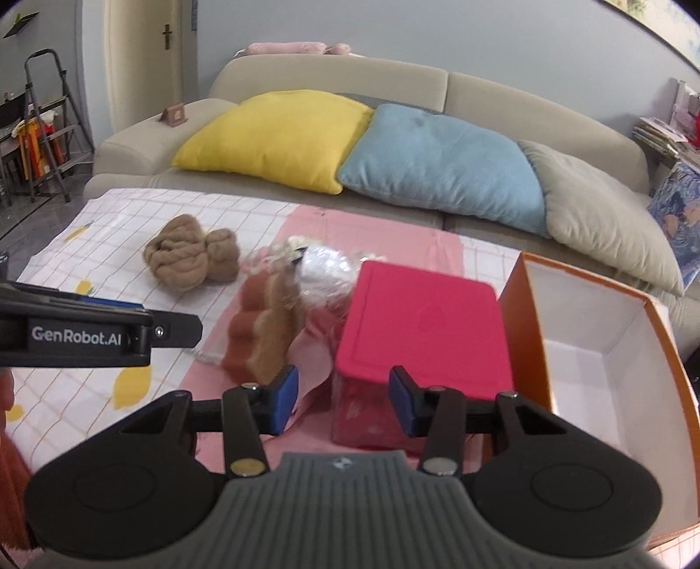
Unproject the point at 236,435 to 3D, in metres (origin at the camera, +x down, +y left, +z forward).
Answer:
(0.032, 0.024, 0.066)

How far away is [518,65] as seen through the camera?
0.967 m

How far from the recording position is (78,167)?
169.8cm

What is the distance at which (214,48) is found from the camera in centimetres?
120.0

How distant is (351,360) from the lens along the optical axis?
0.650 ft

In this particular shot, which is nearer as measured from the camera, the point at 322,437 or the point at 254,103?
the point at 322,437

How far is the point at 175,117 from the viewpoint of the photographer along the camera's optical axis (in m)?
0.832

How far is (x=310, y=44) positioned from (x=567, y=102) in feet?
3.735

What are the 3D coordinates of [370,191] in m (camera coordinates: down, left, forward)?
(-0.191, -0.046, 0.588)

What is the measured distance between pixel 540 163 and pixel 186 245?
2.425ft

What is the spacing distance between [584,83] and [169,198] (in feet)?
5.220

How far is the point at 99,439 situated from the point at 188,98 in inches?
125.77

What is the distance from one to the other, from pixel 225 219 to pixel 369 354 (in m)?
0.427

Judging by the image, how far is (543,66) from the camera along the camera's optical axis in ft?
3.042

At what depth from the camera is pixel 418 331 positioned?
0.219m

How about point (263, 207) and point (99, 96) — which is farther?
point (99, 96)

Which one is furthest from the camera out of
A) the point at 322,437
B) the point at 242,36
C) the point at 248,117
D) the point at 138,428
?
the point at 242,36

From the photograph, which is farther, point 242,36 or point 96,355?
point 242,36

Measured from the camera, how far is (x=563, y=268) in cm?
30.5

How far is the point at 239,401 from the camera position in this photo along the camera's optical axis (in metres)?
0.083

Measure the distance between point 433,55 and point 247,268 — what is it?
1.263m

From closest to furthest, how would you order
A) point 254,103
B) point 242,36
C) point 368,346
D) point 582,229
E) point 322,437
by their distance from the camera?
point 368,346
point 322,437
point 582,229
point 254,103
point 242,36

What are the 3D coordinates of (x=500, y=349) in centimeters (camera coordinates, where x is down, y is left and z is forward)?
(3.9, -10.9, 21.1)
